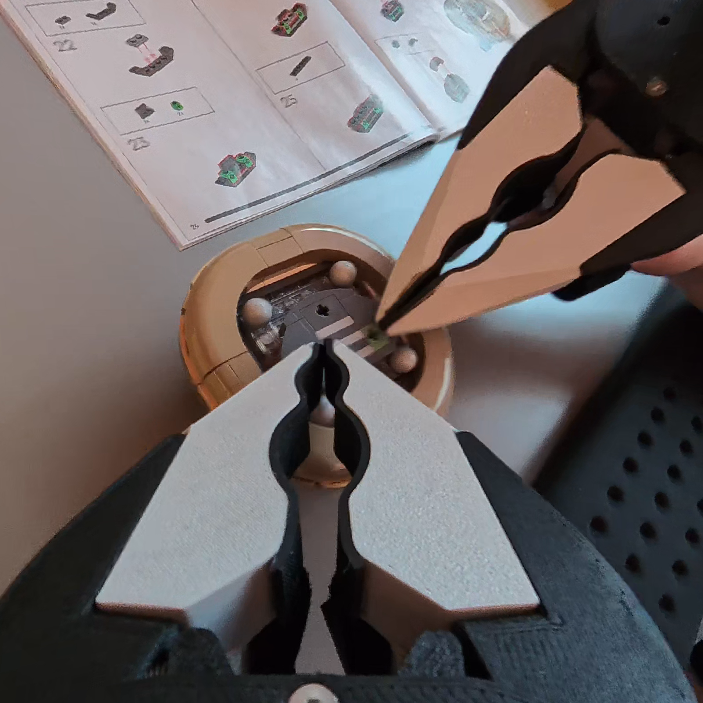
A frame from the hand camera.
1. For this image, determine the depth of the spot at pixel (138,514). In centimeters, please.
7.4 centimeters.
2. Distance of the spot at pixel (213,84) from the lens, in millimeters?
267 millimeters.
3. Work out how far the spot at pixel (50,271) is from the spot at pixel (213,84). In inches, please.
5.7 inches.
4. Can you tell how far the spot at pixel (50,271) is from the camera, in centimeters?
18.8 centimeters.
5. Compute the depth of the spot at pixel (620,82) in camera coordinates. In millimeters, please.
167 millimeters.
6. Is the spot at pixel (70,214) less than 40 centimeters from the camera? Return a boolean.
True
